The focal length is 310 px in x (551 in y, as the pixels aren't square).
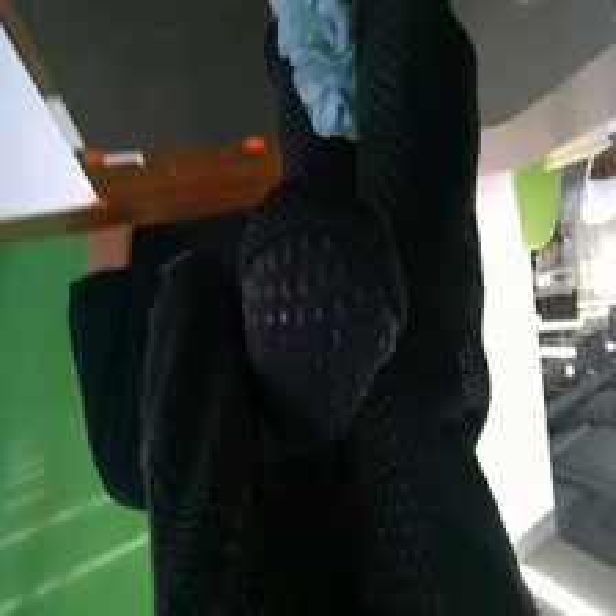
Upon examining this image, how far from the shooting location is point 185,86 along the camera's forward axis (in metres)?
0.188

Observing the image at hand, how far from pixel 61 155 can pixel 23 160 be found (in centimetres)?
2.5

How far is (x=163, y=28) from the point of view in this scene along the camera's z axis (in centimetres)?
15.1

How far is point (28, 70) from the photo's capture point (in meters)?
0.154

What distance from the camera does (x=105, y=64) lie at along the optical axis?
16.1 cm

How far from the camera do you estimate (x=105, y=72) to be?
16.6 cm

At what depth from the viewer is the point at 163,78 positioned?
0.179 m

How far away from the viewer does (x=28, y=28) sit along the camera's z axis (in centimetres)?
13.6

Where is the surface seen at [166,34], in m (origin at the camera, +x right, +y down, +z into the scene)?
(-0.072, -0.076, 0.154)

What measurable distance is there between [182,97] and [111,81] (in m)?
0.039

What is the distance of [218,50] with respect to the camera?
0.169 meters

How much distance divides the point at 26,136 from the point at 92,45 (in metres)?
0.085

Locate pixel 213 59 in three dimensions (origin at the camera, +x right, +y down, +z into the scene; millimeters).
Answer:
(-55, -78, 174)

